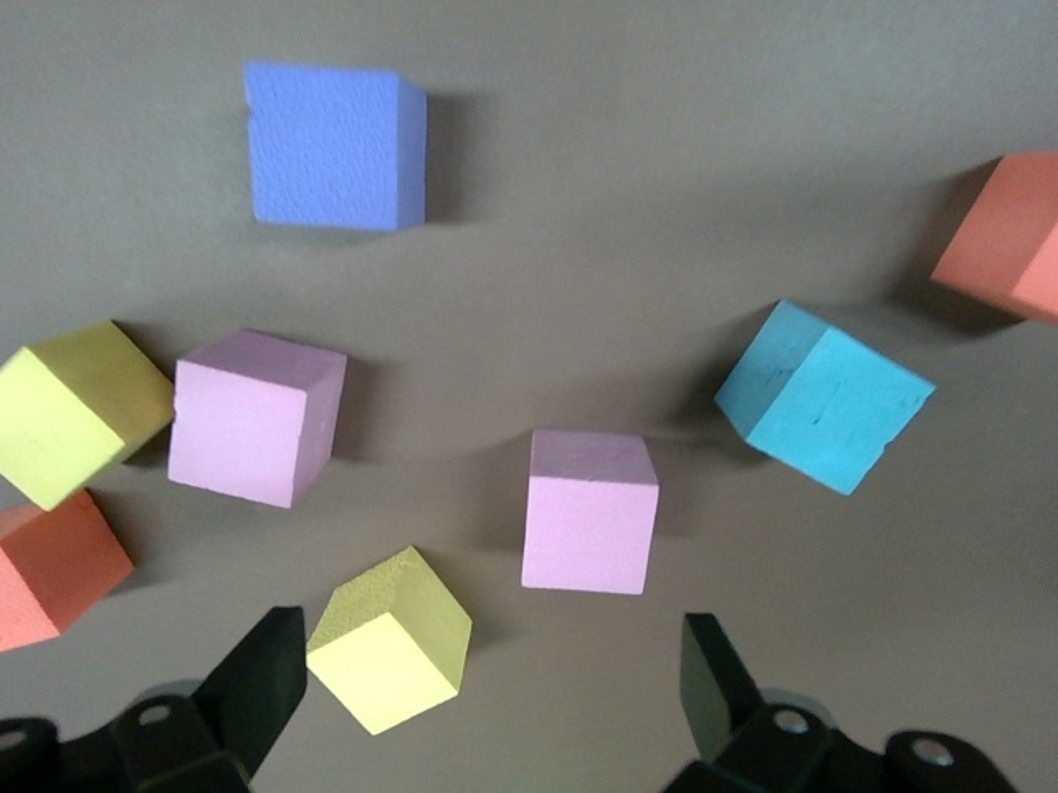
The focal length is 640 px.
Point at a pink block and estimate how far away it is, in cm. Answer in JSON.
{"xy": [592, 479], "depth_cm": 29.4}
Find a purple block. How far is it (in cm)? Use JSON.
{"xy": [258, 395], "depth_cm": 28.6}
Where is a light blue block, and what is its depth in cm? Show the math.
Position in the image: (810, 395)
Edges: (743, 356), (888, 442)
Size in pixels = √((888 - 743)² + (442 - 356)²) = 169 px
True size ≈ 7.8 cm
Distance from the camera = focal length · true size / size in pixels = 640 · 7.8 / 169 = 29.5 cm
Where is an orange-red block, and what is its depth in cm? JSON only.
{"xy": [63, 560], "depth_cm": 34.4}
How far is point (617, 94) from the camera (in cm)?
29.5
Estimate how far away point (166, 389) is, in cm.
34.1
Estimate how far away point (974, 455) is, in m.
0.35
